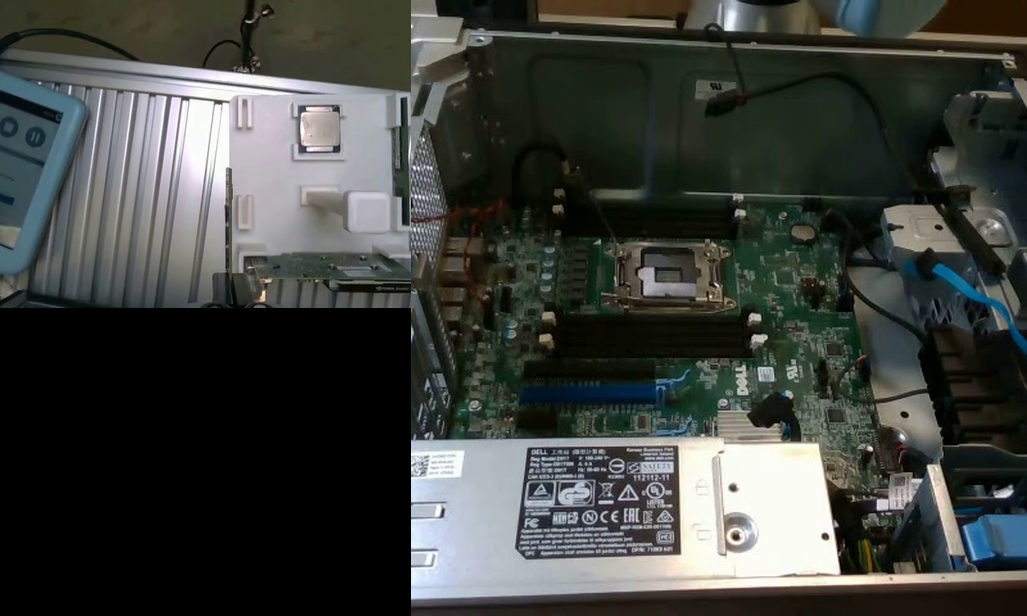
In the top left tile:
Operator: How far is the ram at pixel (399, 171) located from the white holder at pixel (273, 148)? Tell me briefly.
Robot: Just about 13.5 cm.
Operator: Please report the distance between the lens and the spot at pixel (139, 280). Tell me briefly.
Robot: Close to 38.1 cm.
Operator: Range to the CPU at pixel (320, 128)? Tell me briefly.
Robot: About 35.5 cm.
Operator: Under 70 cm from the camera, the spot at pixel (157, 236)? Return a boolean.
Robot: True
